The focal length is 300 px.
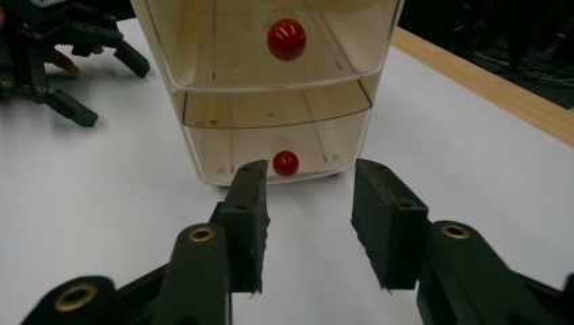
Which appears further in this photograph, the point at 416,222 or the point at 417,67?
the point at 417,67

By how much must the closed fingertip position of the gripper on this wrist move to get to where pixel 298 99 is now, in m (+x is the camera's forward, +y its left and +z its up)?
(0.070, 0.001, 0.045)

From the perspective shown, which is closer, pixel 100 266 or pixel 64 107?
pixel 100 266

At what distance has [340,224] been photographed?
226 millimetres

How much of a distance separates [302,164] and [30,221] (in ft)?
0.706

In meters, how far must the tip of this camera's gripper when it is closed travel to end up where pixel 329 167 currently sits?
0.119

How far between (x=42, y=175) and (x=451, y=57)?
0.519m

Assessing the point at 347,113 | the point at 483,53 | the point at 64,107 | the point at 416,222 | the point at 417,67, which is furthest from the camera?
the point at 483,53

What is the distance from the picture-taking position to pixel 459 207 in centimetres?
23.7

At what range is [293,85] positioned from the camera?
6.62 inches

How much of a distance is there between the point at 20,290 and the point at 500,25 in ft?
7.878

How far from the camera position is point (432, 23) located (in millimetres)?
1589

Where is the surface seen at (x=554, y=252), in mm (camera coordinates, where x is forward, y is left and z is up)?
(213, -195, -66)

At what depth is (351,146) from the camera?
21.9cm

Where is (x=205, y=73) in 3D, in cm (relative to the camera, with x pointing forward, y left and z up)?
(16.4, 4.5, 4.9)

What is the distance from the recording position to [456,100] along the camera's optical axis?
33.2 cm

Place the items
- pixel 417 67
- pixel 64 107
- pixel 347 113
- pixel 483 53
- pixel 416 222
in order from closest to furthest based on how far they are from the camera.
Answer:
pixel 416 222 → pixel 347 113 → pixel 64 107 → pixel 417 67 → pixel 483 53

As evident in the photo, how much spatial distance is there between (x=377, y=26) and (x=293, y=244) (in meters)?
0.152

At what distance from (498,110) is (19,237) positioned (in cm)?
45.8

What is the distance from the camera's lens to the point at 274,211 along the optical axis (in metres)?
0.233

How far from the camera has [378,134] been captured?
0.966 feet

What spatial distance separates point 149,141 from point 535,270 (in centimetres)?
33.2

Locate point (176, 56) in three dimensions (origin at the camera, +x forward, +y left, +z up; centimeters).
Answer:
(15.6, 5.9, 5.7)

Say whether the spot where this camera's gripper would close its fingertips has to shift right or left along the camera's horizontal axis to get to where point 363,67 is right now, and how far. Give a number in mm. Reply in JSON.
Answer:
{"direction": "right", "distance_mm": 36}

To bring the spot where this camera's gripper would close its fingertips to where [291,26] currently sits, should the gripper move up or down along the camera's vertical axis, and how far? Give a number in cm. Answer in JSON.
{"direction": "up", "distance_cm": 6.6}

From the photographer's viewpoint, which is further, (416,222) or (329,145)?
(329,145)

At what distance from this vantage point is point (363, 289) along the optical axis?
0.637 feet
